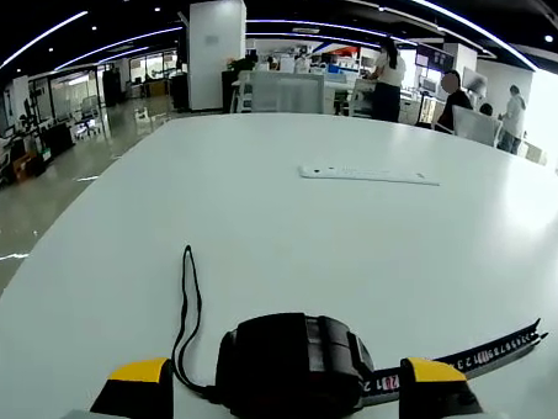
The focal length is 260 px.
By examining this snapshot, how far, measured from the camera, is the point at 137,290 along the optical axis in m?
0.23

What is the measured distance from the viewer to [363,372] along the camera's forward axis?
0.11 meters

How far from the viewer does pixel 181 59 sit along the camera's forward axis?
16.079ft

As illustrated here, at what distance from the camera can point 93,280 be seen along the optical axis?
0.772 ft

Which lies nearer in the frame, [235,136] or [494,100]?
[235,136]

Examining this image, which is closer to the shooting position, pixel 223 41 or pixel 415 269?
pixel 415 269

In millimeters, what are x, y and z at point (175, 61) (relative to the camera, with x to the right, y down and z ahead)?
(-2461, -3554, 5077)

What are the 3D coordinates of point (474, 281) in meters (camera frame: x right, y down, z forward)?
(0.236, 0.080, 0.240)

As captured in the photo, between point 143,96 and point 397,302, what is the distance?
6703 mm

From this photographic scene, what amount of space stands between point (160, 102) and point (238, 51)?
78.66 inches

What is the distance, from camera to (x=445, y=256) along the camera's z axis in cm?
27.9

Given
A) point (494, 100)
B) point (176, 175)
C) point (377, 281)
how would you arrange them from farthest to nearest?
point (494, 100), point (176, 175), point (377, 281)

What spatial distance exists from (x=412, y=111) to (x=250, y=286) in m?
3.73

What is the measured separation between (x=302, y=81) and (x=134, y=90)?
5.56 meters

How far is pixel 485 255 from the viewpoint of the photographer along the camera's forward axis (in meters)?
0.28

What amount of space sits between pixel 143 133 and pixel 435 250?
409.7 centimetres

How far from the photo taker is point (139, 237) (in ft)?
0.99

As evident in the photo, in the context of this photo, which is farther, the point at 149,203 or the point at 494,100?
the point at 494,100

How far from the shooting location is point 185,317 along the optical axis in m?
0.20

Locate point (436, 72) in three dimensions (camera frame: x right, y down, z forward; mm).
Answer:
(2183, -2085, 2874)

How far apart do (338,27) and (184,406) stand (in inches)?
285.51

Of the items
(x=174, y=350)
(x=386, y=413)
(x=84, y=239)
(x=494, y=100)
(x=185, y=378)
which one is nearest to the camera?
(x=386, y=413)

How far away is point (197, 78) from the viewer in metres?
4.73
